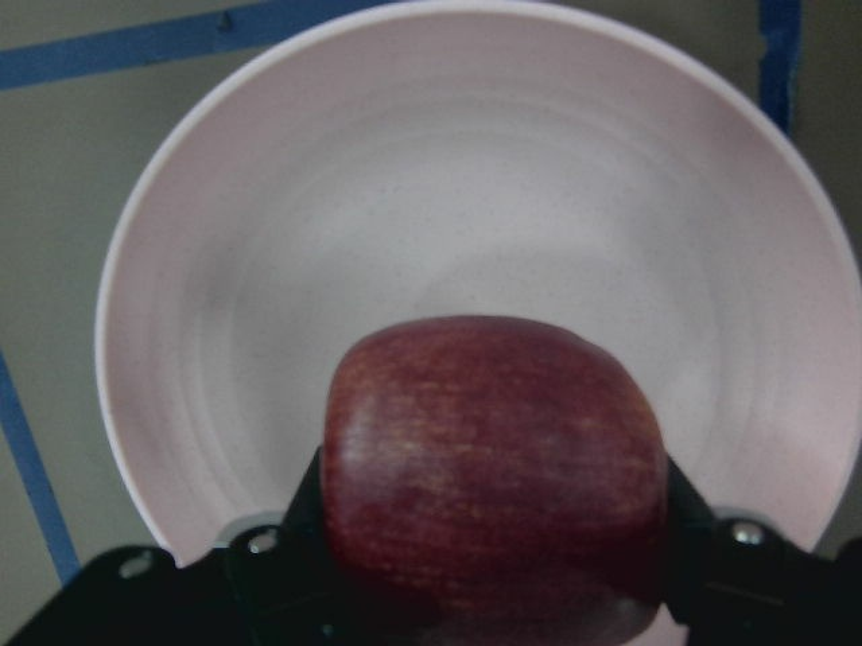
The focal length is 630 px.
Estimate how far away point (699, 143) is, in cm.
14.7
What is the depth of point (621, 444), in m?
0.11
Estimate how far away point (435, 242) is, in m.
0.17
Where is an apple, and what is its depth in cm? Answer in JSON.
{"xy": [494, 463], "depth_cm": 10.3}
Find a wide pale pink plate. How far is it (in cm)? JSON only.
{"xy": [423, 158], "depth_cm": 16.5}
